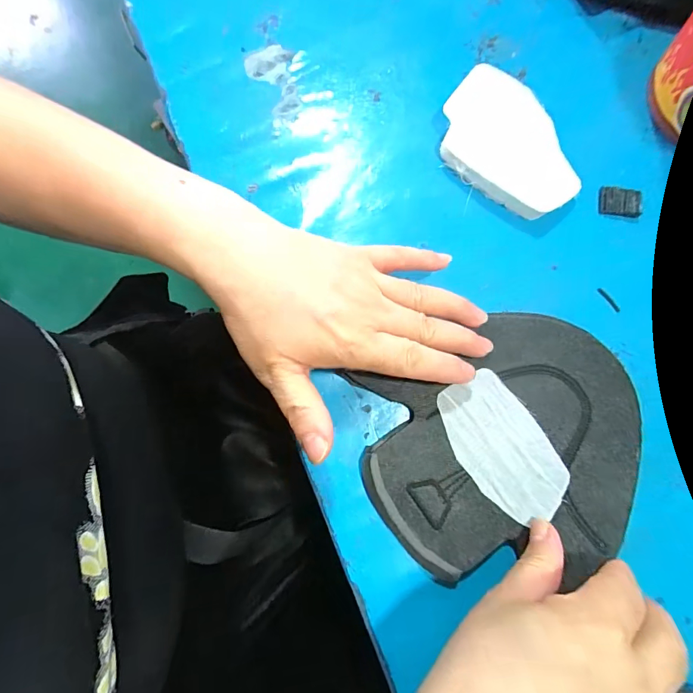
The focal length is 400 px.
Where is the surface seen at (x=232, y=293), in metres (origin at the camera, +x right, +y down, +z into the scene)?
(-0.057, -0.027, 0.203)

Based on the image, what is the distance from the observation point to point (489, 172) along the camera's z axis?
27.7 cm

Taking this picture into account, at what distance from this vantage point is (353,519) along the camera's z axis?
24.6cm

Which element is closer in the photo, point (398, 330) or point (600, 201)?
point (398, 330)

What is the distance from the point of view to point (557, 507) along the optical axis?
9.47 inches

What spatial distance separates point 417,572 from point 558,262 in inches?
8.72

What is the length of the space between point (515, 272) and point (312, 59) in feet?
0.714

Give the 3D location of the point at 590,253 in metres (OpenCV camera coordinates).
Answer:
(0.168, -0.064, 0.278)

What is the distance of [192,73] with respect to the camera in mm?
301

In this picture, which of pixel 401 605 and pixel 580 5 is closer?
pixel 401 605

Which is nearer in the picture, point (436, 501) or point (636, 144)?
point (436, 501)

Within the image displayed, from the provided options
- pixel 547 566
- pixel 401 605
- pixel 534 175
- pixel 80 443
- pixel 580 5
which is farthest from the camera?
pixel 580 5

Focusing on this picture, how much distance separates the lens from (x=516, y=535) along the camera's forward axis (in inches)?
9.37

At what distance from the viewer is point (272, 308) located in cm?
20.4

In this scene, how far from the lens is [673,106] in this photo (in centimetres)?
27.8

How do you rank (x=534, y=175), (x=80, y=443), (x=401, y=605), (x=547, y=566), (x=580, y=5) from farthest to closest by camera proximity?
(x=580, y=5)
(x=534, y=175)
(x=401, y=605)
(x=547, y=566)
(x=80, y=443)

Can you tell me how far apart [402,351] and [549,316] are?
11.5 centimetres

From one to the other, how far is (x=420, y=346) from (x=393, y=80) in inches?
8.22

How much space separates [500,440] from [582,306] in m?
0.110

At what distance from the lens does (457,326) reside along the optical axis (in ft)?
0.796

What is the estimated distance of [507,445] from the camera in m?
0.245

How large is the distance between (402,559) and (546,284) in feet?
0.660

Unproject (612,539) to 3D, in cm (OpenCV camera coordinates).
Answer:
(15.3, 11.1, 23.2)
